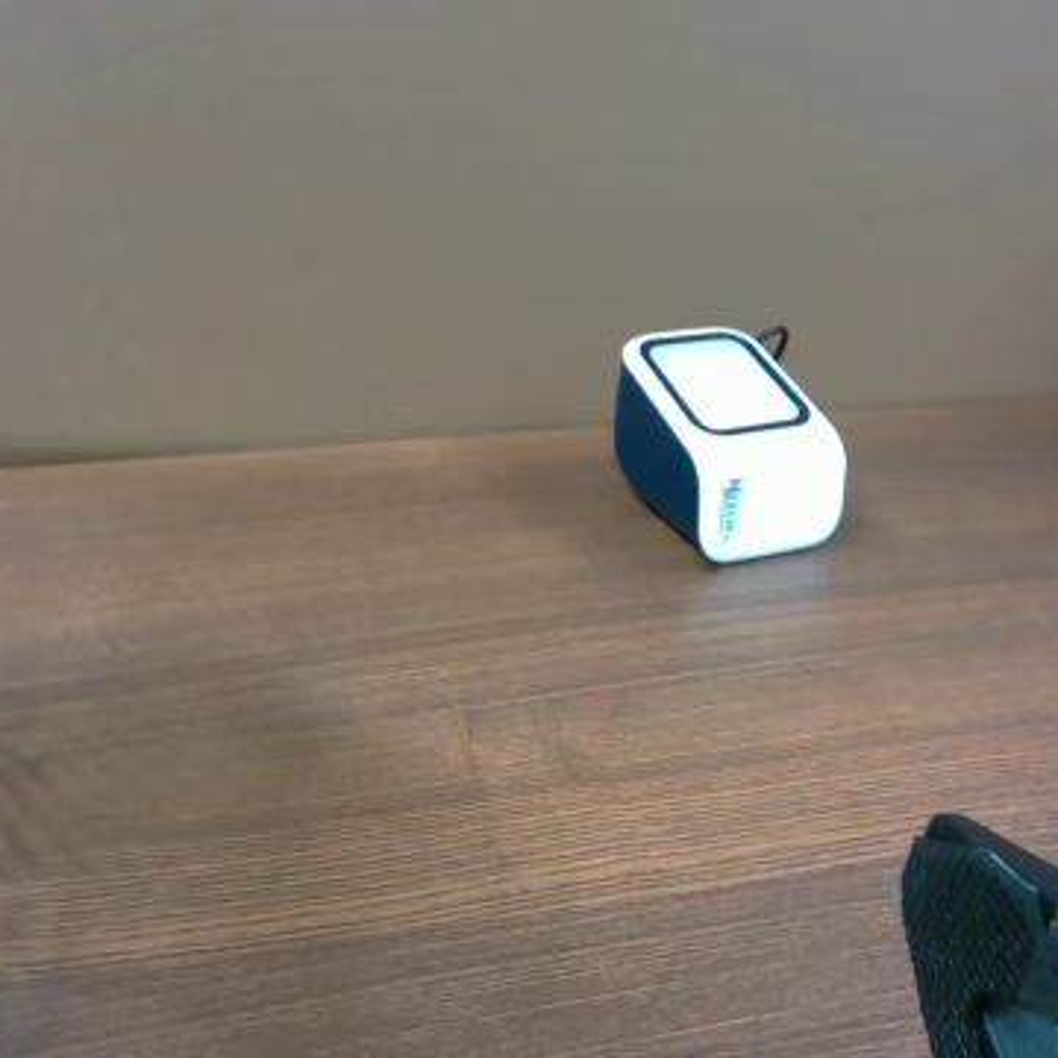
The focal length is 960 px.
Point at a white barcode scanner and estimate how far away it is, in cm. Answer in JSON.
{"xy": [733, 454], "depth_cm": 47.6}
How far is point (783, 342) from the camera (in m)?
0.658
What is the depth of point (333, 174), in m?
0.556
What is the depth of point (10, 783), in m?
0.357
